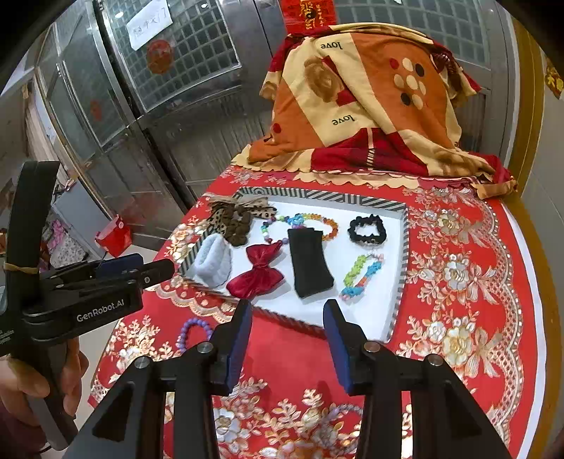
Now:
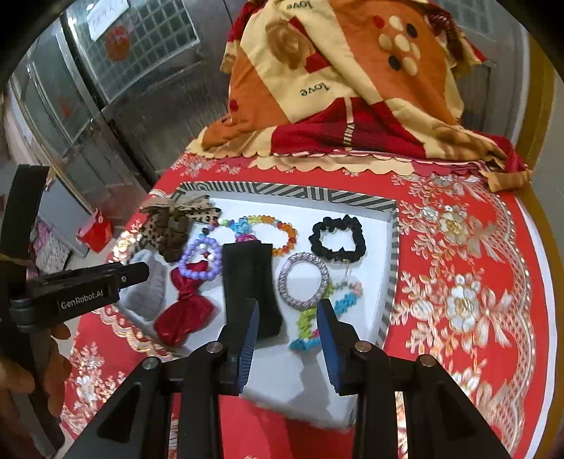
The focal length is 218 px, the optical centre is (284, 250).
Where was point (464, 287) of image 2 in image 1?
[456, 262]
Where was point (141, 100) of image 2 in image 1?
[179, 114]
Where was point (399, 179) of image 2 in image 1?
[408, 191]
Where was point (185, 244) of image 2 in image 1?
[248, 233]
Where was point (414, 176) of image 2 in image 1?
[419, 189]
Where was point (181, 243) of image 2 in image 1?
[245, 231]
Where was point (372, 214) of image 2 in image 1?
[389, 214]
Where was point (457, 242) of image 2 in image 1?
[450, 233]
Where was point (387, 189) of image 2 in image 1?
[400, 198]
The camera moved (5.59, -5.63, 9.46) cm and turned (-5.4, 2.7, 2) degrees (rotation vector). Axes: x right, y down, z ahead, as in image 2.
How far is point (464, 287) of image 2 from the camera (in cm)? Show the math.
Match in image 1: (456, 262)
Lens distortion: too large to triangulate
Depth by eye ≈ 17.5 cm
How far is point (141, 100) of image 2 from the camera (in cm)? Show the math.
Match in image 1: (179, 114)
Lens distortion: too large to triangulate
Depth by eye ≈ 59.7 cm
